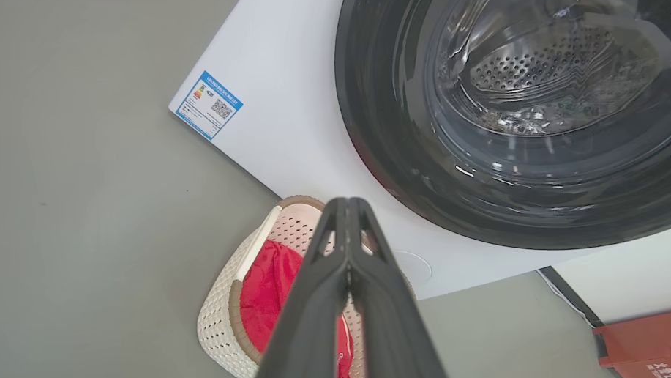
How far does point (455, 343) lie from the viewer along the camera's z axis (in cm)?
83.1

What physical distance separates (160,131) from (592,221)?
2.098 ft

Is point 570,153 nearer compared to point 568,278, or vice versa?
point 570,153

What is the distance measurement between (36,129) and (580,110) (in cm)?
69.8

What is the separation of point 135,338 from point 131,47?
0.456 metres

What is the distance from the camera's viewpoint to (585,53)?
0.381 meters

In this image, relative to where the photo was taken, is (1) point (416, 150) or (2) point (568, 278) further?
(2) point (568, 278)

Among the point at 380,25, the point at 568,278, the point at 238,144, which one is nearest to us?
the point at 380,25

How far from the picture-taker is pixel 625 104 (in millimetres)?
402

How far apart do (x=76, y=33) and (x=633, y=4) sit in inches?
29.41

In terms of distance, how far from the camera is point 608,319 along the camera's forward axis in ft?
4.382

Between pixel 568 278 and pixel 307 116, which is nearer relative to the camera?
pixel 307 116

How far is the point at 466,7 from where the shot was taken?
0.367m

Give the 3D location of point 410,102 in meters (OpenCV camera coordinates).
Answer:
(0.092, -0.107, 0.435)

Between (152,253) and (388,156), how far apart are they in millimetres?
342

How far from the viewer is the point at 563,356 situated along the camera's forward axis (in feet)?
3.734

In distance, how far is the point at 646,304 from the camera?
1220 mm

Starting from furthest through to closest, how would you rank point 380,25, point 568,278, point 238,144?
point 568,278 > point 238,144 > point 380,25

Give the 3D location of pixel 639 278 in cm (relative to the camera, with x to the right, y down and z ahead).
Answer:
(99.8, 29.9, 114.0)

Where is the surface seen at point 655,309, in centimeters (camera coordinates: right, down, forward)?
(113.3, 43.3, 122.7)

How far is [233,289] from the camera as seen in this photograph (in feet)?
1.275

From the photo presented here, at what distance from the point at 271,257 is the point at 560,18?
47.2 centimetres

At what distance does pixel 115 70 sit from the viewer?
56.3 centimetres
